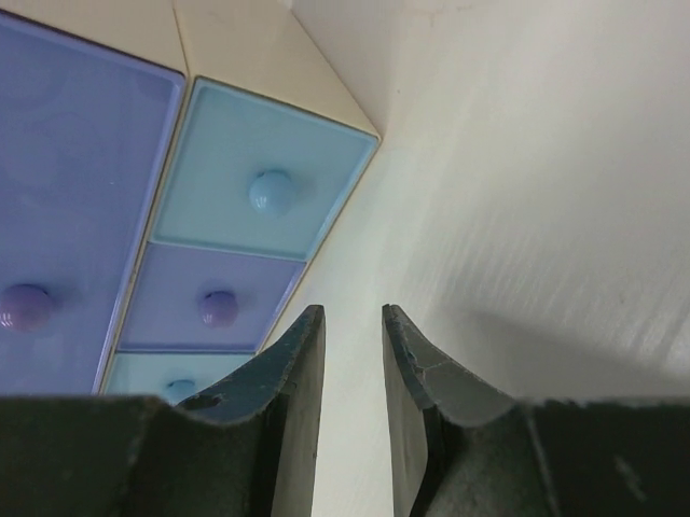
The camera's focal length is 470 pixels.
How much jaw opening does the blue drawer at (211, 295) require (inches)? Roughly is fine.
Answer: approx. 3 in
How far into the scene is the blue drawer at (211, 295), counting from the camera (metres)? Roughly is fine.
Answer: approx. 0.23 m
